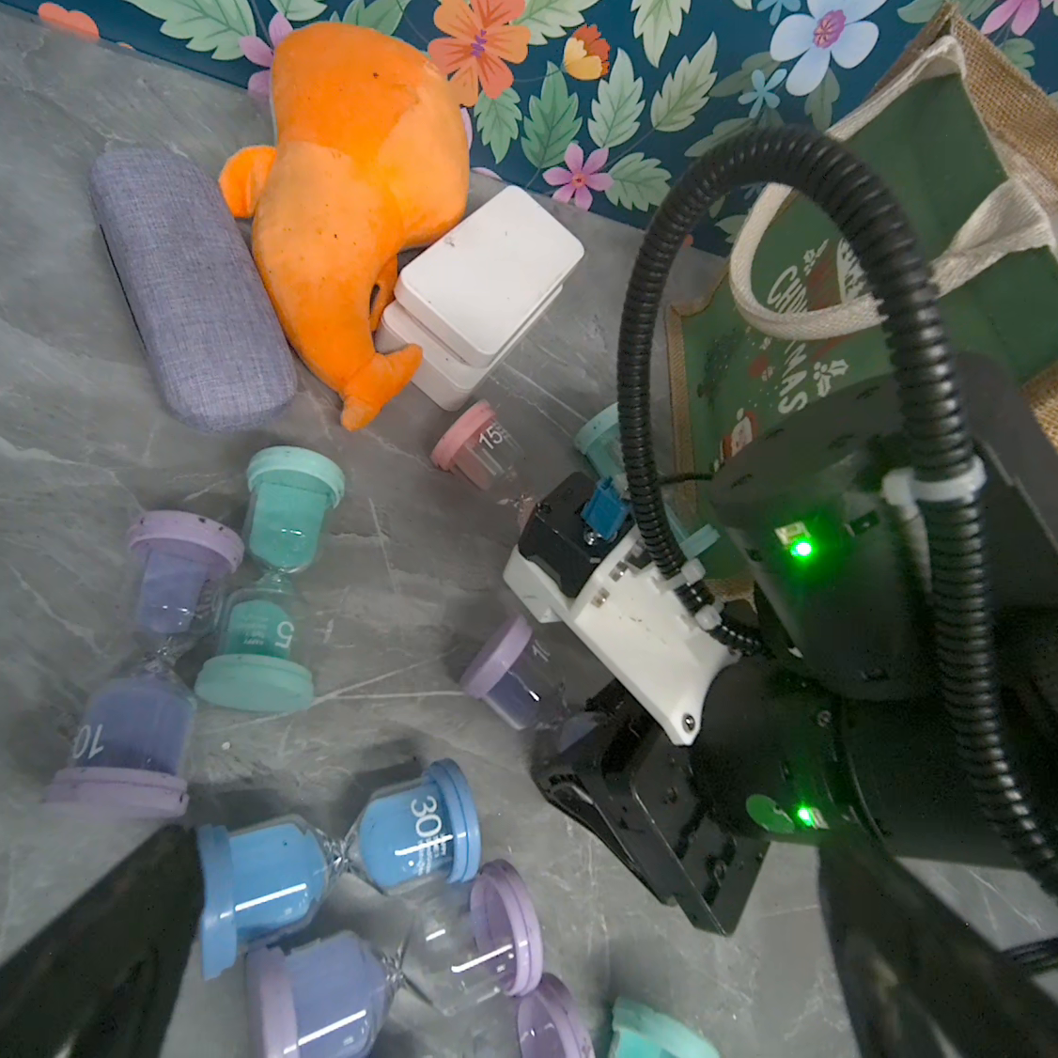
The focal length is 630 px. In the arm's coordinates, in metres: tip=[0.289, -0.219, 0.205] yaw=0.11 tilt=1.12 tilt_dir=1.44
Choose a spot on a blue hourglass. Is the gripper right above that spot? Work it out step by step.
Blue hourglass: at (337, 867)
Spot straight below the gripper: (304, 907)
Offset right in the image ≈ 0.012 m
Offset up in the image ≈ 0.013 m
Image right, in the arm's axes = (cos(yaw), sin(yaw)) = (cos(0.11), sin(0.11)) = (0.994, 0.110)
Image up, in the arm's axes = (-sin(yaw), cos(yaw)) = (-0.110, 0.994)
Move = offset right × image right + offset up × image up = 0.012 × (0.994, 0.110) + 0.013 × (-0.110, 0.994) = (0.010, 0.014) m
New position = tip + move = (0.289, -0.219) + (0.010, 0.014) = (0.299, -0.205) m
Distance to move = √(0.010² + 0.014²) = 0.017 m
Lined up (within 0.02 m)? 0.017 < 0.02, so yes
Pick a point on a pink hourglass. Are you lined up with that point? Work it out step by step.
Pink hourglass: at (476, 439)
Spot straight below the gripper: (304, 907)
Offset right in the image ≈ 0.053 m
Offset up in the image ≈ 0.207 m
Image right, in the arm's axes = (cos(yaw), sin(yaw)) = (cos(0.11), sin(0.11)) = (0.994, 0.110)
Image up, in the arm's axes = (-sin(yaw), cos(yaw)) = (-0.110, 0.994)
Move = offset right × image right + offset up × image up = 0.053 × (0.994, 0.110) + 0.207 × (-0.110, 0.994) = (0.030, 0.212) m
New position = tip + move = (0.289, -0.219) + (0.030, 0.212) = (0.319, -0.007) m
Distance to move = √(0.030² + 0.212²) = 0.214 m
Lined up (within 0.02 m)? 0.214 ≥ 0.02, so no
